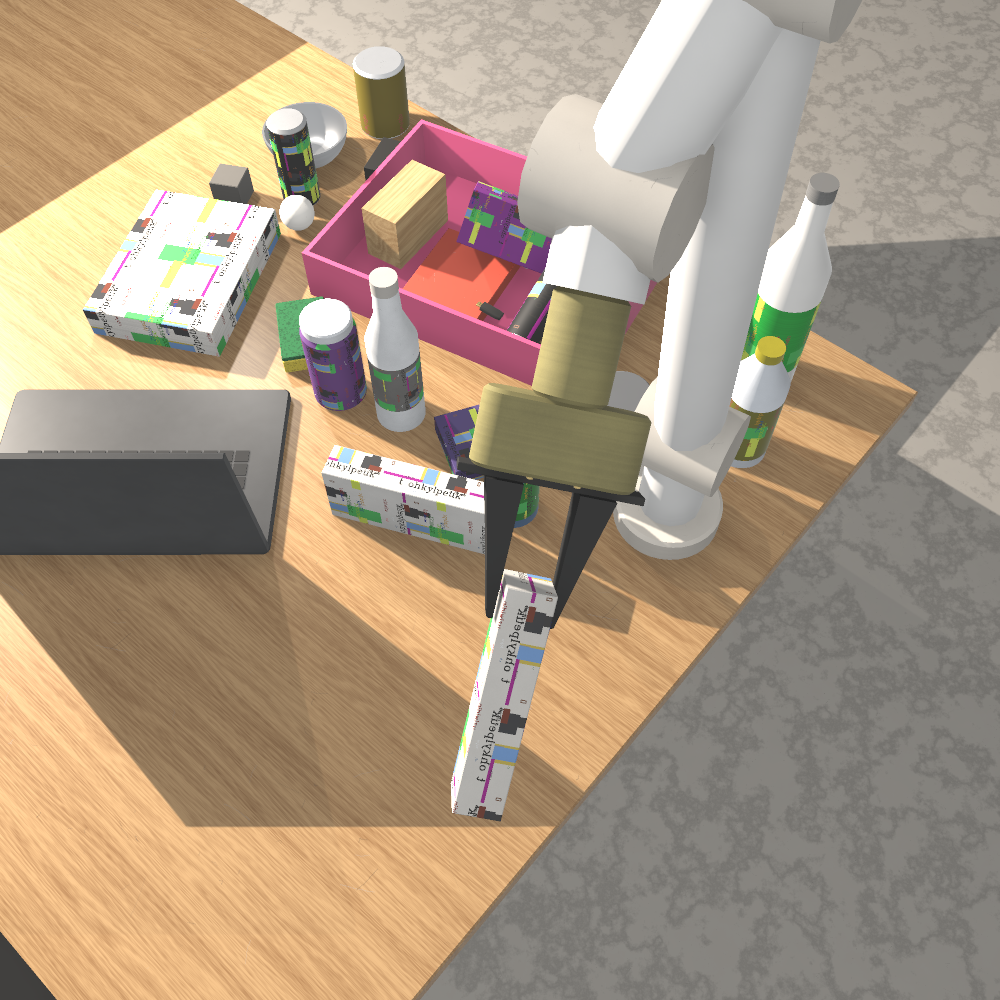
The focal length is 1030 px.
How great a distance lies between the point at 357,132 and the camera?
155.4 centimetres

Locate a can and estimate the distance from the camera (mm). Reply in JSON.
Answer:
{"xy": [293, 154], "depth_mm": 1379}

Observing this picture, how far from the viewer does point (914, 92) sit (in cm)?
301.8

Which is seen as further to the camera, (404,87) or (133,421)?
(404,87)

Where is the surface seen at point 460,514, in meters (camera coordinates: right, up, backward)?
(-0.042, -0.016, -1.101)

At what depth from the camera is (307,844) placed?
0.987m

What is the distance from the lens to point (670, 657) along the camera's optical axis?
42.96 inches

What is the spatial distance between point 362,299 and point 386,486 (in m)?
0.334

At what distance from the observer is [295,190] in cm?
143.0

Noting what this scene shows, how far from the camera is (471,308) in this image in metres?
1.329

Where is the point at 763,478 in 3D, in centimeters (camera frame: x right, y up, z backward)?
(31.1, 2.5, -121.4)

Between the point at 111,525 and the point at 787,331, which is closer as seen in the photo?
the point at 111,525

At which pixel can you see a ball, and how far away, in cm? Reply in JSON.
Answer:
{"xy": [297, 212], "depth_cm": 140.2}

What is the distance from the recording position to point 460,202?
1.466 metres

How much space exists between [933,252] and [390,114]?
5.675 feet

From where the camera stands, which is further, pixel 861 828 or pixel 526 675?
pixel 861 828

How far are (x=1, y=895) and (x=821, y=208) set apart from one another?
1046 mm

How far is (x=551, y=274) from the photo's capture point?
26.87 inches

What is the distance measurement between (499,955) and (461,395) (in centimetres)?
102.7
